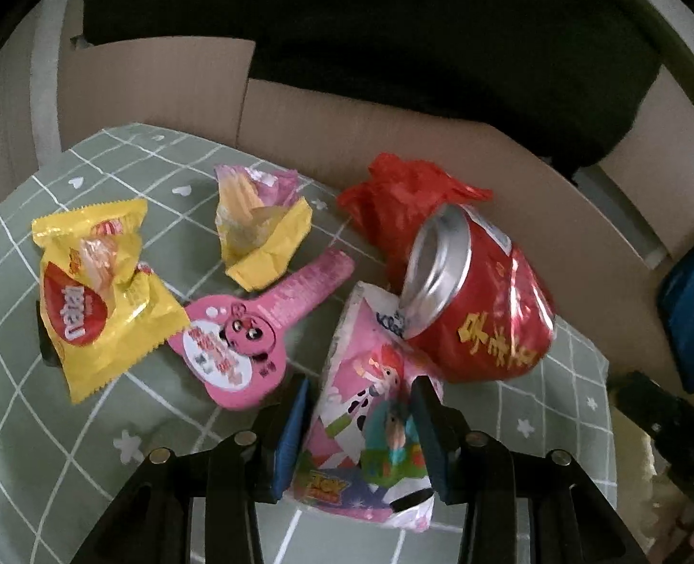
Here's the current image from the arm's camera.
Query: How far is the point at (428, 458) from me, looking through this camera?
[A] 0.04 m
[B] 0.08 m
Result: [B]
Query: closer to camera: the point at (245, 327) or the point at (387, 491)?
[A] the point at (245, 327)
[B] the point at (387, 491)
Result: [B]
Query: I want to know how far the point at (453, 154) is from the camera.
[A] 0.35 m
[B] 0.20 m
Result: [B]
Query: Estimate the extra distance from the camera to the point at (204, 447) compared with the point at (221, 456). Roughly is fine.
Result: 0.03 m
